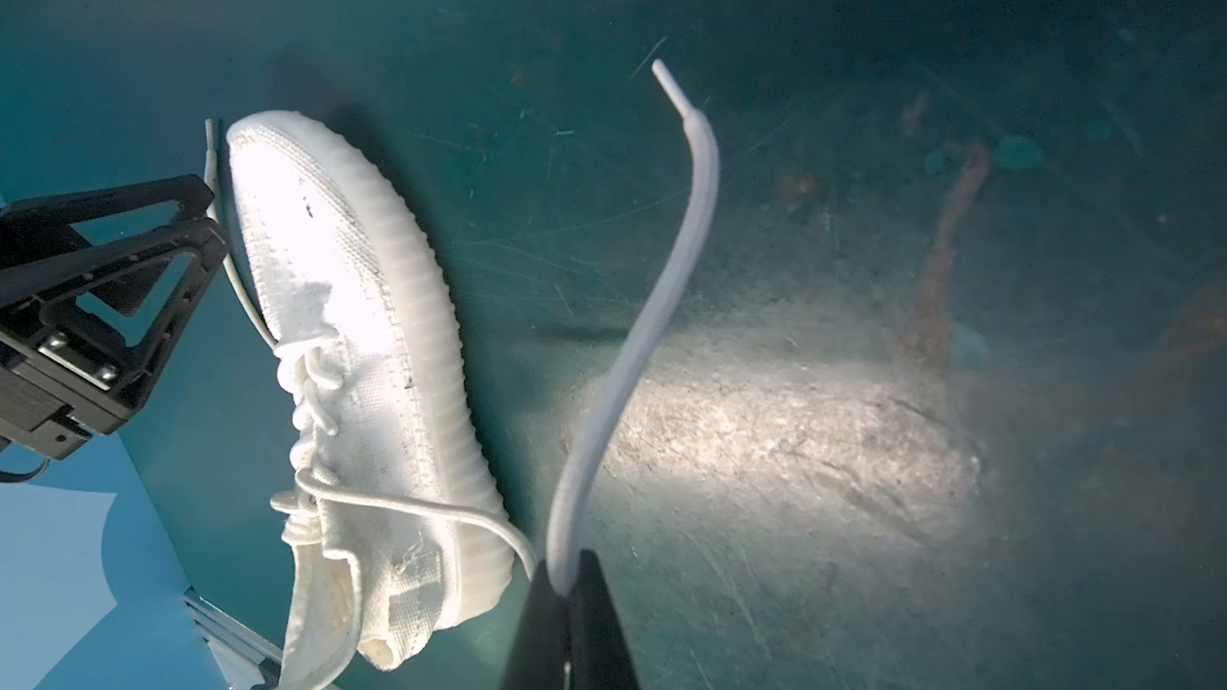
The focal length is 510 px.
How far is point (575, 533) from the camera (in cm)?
8.7
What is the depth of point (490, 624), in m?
0.30
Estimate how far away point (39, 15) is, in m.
0.35
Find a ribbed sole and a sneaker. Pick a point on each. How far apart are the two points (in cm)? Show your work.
Ribbed sole: pixel (396, 239), depth ≈ 20.7 cm
Sneaker: pixel (396, 576), depth ≈ 21.8 cm
Difference in the image plane ≈ 13.3 cm
Depth difference = 21.8 - 20.7 = 1.1 cm
Distance = √(difference in the image plane² + depth difference²) = √(13.3² + 1.1²) = 13.3 cm
